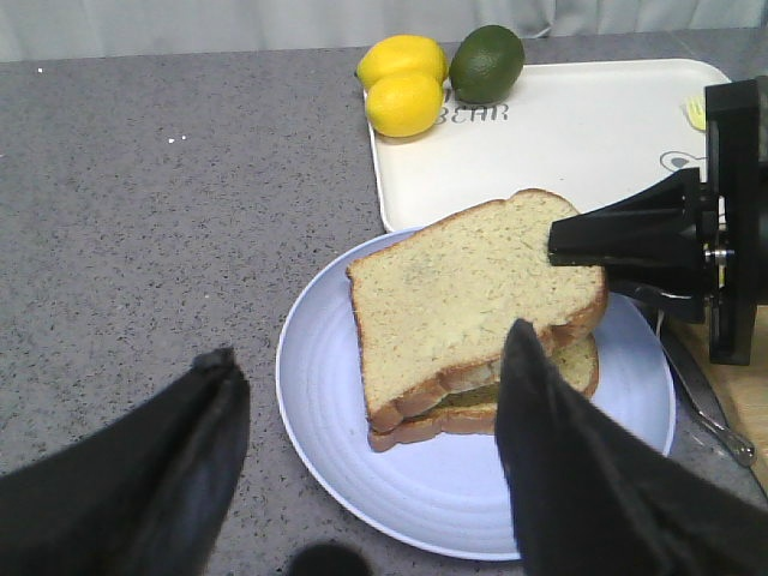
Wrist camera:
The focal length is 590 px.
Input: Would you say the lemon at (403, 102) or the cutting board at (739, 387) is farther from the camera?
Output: The lemon
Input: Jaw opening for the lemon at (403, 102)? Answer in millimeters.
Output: ~68 mm
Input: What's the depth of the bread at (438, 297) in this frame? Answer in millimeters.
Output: ~326 mm
